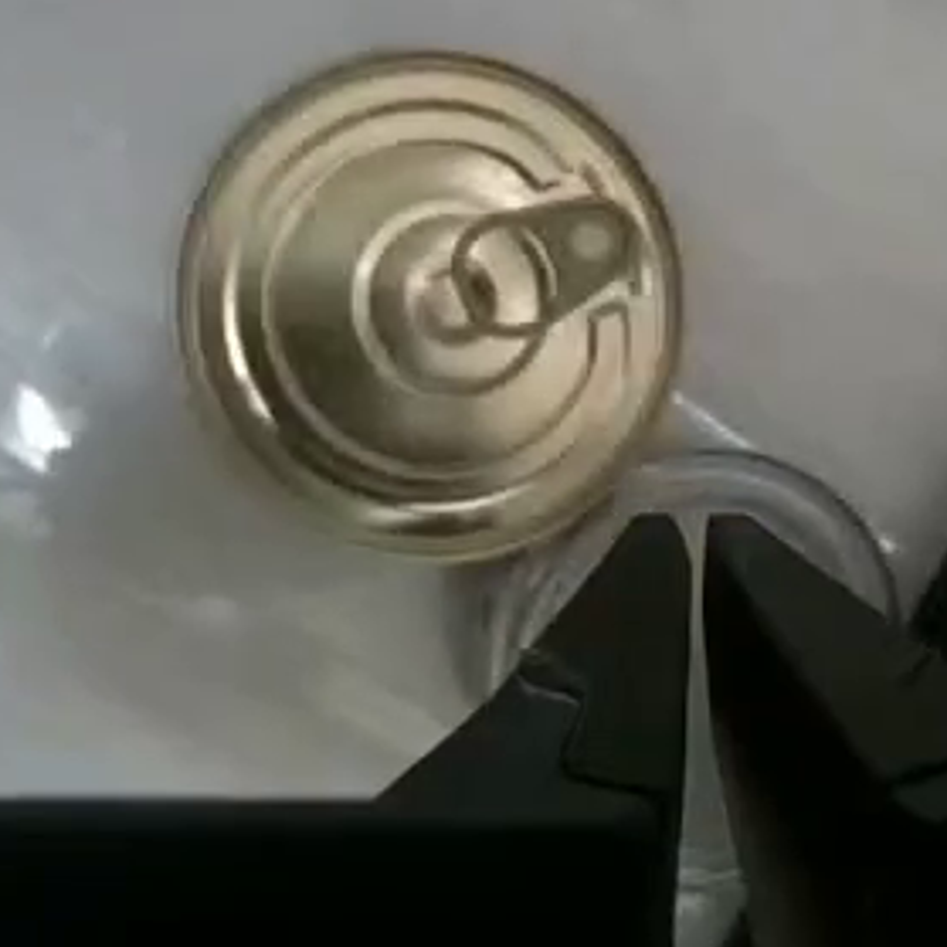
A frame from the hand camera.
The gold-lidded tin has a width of 11 cm.
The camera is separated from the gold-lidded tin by 23 cm.
